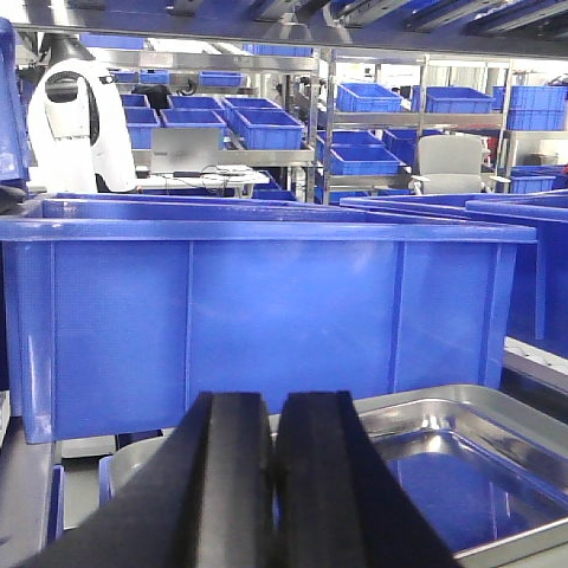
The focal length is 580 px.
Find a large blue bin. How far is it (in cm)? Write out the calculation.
Location: (257, 320)
Edge pixels: (7, 326), (514, 265)
Apparent size = √((514 − 7)² + (326 − 265)²) = 511 px
Physical size ≈ 46.4 cm
Distance = focal length × physical size ÷ apparent size = 580 × 46.4 ÷ 511 = 52.7 cm
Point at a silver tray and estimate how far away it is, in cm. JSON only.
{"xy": [494, 478], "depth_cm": 43.7}
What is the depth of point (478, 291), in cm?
57.3
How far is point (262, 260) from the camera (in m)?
0.494
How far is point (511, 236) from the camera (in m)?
0.561
